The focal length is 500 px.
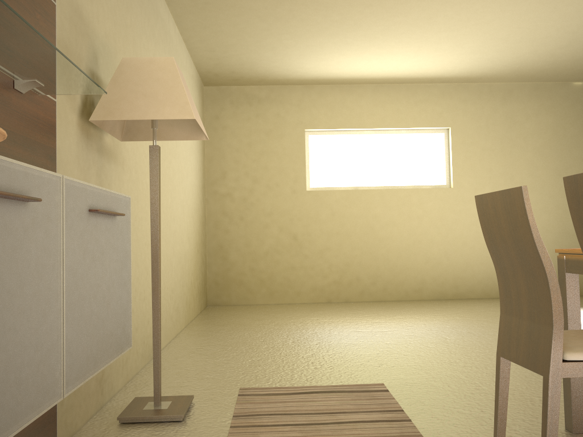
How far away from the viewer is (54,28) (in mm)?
2069

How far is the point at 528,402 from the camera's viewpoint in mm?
2588

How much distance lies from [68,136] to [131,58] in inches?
20.7

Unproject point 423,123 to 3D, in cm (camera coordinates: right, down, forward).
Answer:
(183, -131, 699)

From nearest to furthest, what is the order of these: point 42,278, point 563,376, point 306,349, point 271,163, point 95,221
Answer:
point 42,278 → point 95,221 → point 563,376 → point 306,349 → point 271,163

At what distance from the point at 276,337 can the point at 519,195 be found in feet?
10.3

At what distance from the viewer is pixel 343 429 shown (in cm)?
226

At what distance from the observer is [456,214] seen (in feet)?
22.8

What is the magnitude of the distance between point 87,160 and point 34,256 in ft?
4.91

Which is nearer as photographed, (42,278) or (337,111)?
(42,278)

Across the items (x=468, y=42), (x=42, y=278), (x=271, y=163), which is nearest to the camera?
(x=42, y=278)

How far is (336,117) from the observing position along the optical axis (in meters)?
6.96

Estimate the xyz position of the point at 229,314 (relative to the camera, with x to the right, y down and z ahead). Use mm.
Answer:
(-733, 1135, 5938)

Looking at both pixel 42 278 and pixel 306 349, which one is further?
pixel 306 349

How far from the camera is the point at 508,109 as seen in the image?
7039 mm

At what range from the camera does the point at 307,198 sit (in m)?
6.89

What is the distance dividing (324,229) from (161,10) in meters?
3.57

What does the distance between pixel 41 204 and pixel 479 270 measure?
661cm

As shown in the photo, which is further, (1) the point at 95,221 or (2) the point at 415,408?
(2) the point at 415,408

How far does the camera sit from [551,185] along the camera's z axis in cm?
701

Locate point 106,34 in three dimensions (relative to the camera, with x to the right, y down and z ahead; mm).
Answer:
(-1042, -1035, 2847)

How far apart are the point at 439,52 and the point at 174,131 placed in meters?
4.08

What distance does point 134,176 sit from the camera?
334 cm
